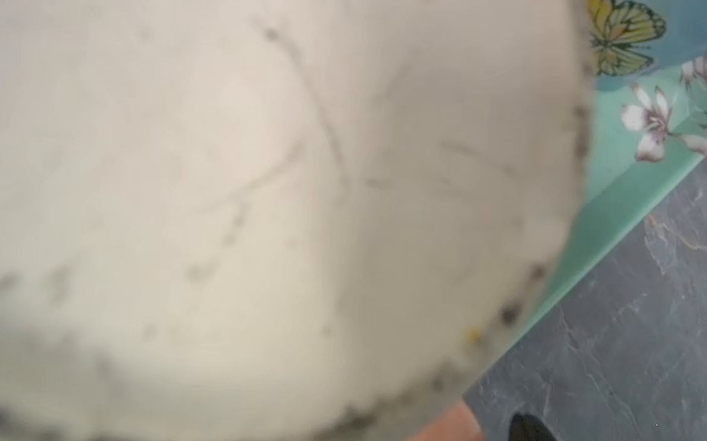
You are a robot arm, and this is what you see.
Of the spot at pixel 634,46 and the spot at pixel 703,333, which is a longer way from the camera?
the spot at pixel 703,333

The spot at pixel 533,402 to the spot at pixel 619,318, how far, in centimeters?
5.4 centimetres

depth from camera for the spot at pixel 675,427
I need it in centimeters.
17.2 centimetres

For this image, determine the depth of the spot at pixel 533,402. I need it in centimeters.
15.2 centimetres

How much distance separates the camera from the spot at pixel 619,318, in centimeters?
16.8 centimetres

Does the spot at pixel 603,200 sit beyond the 40 centimetres mark from the camera? (Y/N)
N

How far off is the spot at pixel 681,282 from whoever took this picture, in centimeters?
18.0 centimetres

